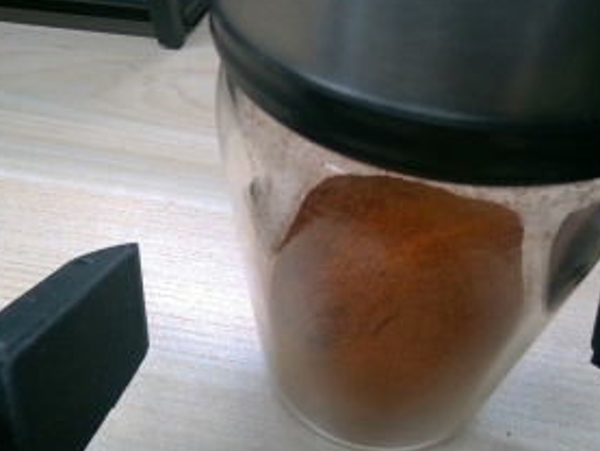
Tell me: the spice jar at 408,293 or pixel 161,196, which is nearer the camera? Pretty sure it's the spice jar at 408,293.
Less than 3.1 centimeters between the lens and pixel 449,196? No.
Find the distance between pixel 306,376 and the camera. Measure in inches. The camera is 4.8 inches from pixel 306,376.
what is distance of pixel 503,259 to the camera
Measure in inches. Maybe 2.8 inches.
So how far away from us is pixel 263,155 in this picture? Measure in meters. Estimated at 0.074 meters.
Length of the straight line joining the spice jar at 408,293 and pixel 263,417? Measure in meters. Around 0.103 meters, point to point.
